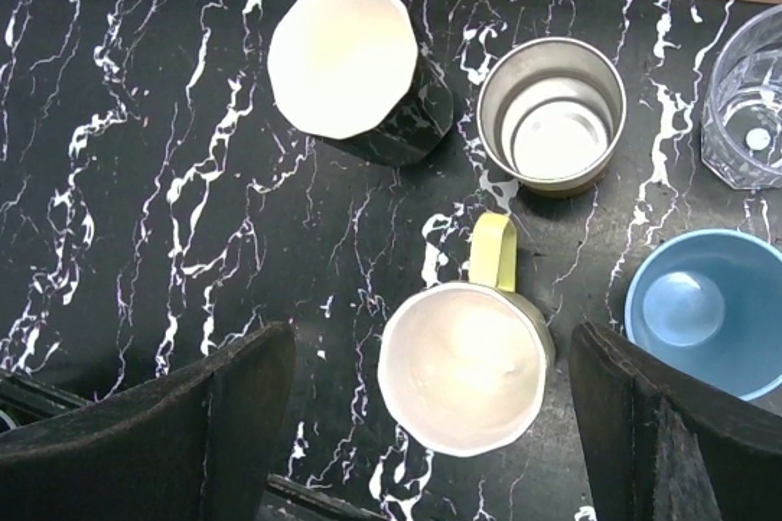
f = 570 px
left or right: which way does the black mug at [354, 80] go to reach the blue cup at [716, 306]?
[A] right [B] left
A
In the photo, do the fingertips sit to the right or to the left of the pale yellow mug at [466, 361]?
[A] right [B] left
B
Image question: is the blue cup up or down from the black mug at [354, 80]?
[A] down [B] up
A
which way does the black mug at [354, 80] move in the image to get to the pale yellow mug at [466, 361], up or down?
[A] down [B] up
A
